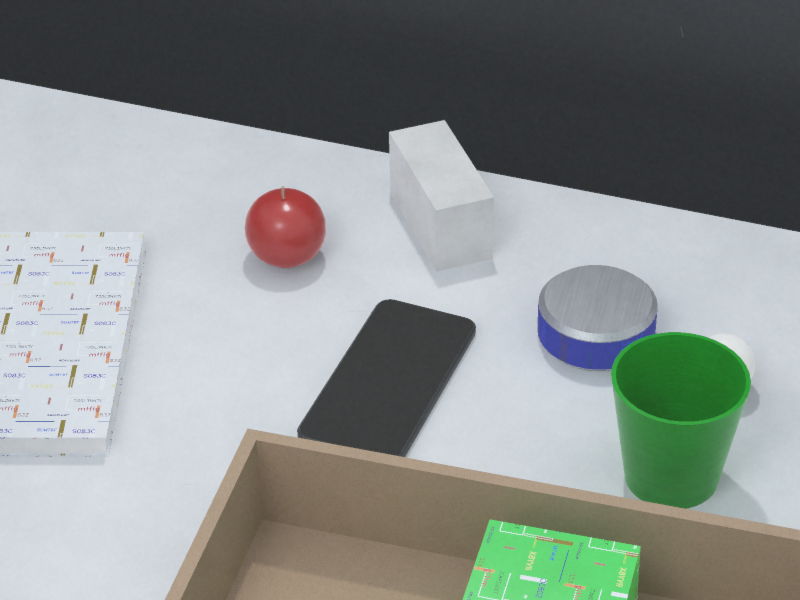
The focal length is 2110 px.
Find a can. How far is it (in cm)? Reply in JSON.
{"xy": [594, 315], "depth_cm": 149.4}
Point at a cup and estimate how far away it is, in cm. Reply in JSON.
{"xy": [682, 394], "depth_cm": 141.7}
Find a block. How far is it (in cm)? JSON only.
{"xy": [441, 195], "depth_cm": 156.7}
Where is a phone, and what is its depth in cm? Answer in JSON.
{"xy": [389, 379], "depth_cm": 148.5}
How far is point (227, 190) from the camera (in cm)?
167.2
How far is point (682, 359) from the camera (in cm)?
140.3
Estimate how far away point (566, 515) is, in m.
1.309
